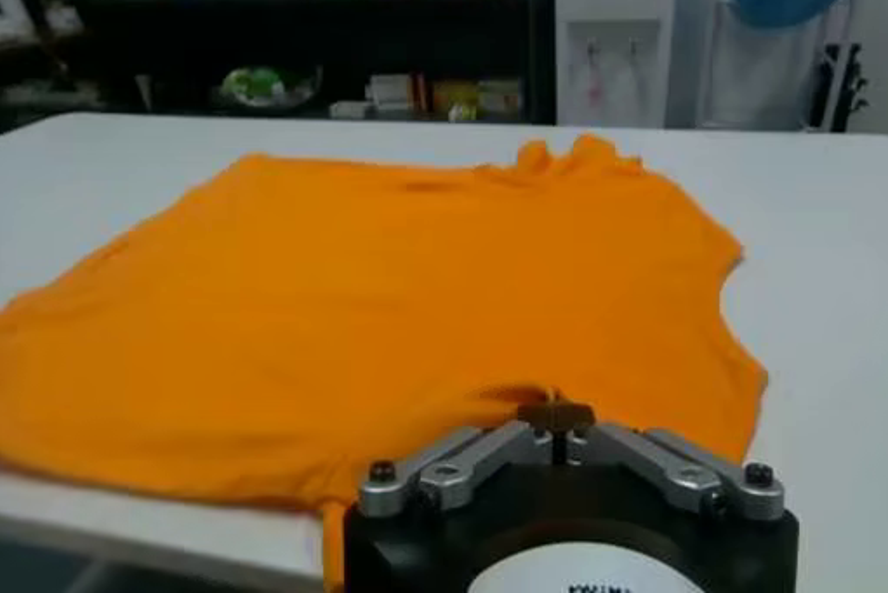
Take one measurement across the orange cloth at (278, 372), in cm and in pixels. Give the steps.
True span ≈ 49.8 cm
Edge pixels: (2, 457), (729, 236)
Apparent span = √((729 - 2)² + (457 - 236)²) = 760 px
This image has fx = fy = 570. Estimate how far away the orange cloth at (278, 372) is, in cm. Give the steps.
Distance from the camera = focal length · true span / apparent span = 570 · 49.8 / 760 = 37.4 cm
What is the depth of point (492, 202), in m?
0.552
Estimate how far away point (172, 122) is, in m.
0.826
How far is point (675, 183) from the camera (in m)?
0.563
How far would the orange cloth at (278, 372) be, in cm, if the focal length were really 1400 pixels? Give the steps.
Distance from the camera = focal length · true span / apparent span = 1400 · 49.8 / 760 = 91.7 cm
